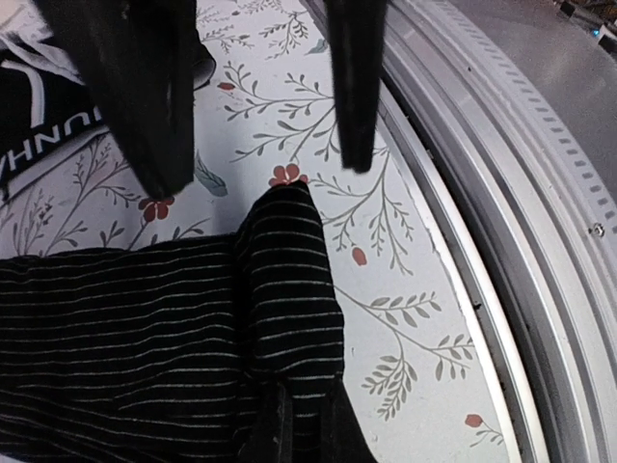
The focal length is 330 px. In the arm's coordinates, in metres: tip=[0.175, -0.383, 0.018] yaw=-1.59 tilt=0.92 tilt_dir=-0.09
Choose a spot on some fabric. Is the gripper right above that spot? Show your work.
Fabric: at (140, 356)
Where the gripper would land: (306, 393)
Error right in the picture ≈ -0.059 m
Error up in the picture ≈ 0.008 m
Picture right, in the arm's axes = (cos(yaw), sin(yaw)) = (cos(-1.59), sin(-1.59)) = (-0.019, -1.000)
Picture up, in the arm's axes = (-sin(yaw), cos(yaw)) = (1.000, -0.019)
Move = error right × picture right + error up × picture up = -0.059 × (-0.019, -1.000) + 0.008 × (1.000, -0.019) = (0.009, 0.059) m
Target = tip + move = (0.175, -0.383) + (0.009, 0.059) = (0.184, -0.324) m
Length of the move = √(0.009² + 0.059²) = 0.060 m
Lined up (within 0.02 m)? 0.060 ≥ 0.02, so no
